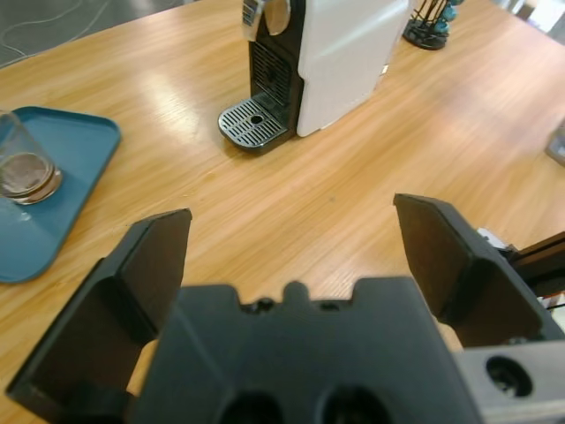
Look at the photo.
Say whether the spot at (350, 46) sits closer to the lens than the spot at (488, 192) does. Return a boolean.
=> True
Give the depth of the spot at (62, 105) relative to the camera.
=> ~38.2 centimeters
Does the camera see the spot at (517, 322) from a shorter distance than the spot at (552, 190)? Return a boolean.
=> True
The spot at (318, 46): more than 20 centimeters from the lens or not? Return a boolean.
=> True
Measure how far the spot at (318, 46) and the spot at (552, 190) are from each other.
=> ~44.6 centimeters
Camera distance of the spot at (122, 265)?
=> ~7.3 centimeters
